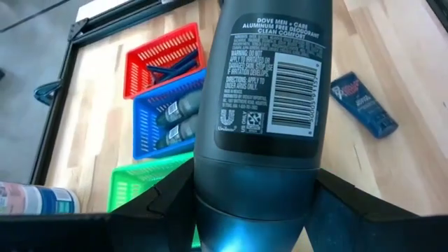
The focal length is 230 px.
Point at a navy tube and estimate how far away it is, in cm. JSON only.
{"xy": [364, 105], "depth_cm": 29.3}
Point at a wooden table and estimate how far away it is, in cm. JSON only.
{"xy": [420, 63], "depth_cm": 31.7}
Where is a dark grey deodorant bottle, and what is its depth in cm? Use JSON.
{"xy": [269, 105], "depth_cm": 7.1}
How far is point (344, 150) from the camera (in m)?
0.310
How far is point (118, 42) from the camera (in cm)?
63.1
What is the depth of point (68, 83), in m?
0.615
